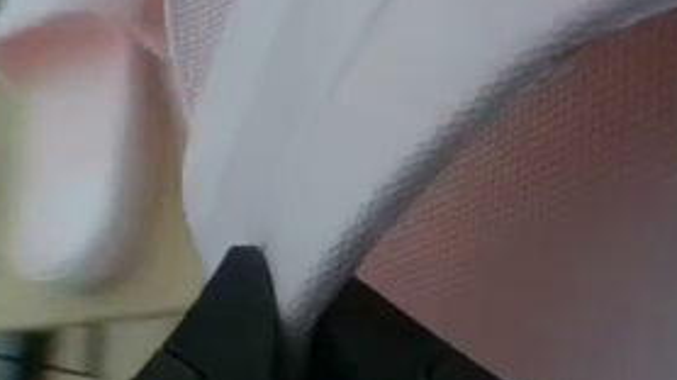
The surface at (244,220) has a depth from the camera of 0.11 m.
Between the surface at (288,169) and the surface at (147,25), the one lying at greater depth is the surface at (147,25).
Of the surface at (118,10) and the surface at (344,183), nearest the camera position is the surface at (344,183).
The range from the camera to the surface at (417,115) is 0.09 m.
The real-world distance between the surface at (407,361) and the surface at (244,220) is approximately 0.05 m.
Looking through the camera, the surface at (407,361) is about 0.07 m away.
